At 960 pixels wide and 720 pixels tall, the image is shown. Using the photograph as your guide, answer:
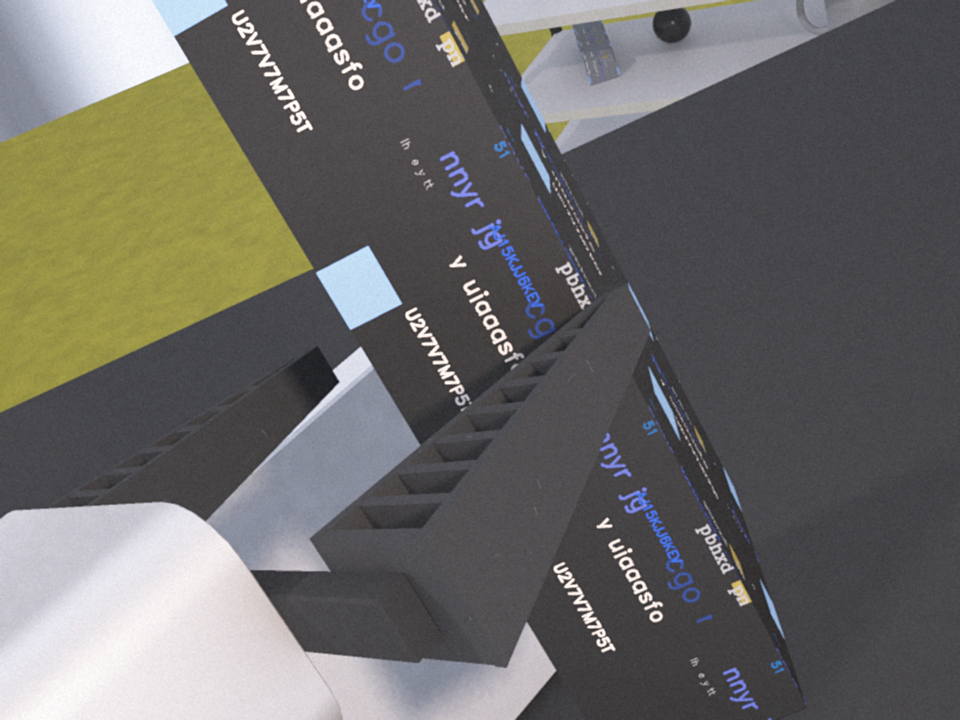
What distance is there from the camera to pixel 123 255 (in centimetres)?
340.6

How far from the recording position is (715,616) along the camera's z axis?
0.776 ft

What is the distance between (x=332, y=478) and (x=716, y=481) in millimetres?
155

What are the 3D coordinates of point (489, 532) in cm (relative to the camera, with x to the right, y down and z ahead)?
(0.1, 2.2, 16.5)

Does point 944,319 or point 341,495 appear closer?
point 341,495

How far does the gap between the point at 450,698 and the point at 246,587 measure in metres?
0.30

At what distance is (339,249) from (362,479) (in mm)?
209

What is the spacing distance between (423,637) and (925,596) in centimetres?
37.5

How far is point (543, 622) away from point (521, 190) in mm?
82

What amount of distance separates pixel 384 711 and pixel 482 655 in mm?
291

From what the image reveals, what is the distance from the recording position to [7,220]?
392.1 centimetres

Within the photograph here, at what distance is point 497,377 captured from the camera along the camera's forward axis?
0.724 ft

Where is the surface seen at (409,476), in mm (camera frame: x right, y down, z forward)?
(-10, 16, 179)

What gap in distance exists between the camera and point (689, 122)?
89.8cm

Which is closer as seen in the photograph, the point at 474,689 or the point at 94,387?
the point at 474,689

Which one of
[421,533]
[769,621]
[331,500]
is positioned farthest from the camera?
[331,500]

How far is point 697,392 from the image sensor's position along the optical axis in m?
0.64

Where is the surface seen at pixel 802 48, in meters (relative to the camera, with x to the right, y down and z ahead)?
(0.237, -0.228, 0.943)

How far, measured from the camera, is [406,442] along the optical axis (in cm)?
42.6

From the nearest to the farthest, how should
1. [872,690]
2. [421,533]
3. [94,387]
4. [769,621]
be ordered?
1. [421,533]
2. [769,621]
3. [872,690]
4. [94,387]

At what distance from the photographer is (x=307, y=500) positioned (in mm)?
398

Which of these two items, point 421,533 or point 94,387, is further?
point 94,387

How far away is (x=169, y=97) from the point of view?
14.646 feet
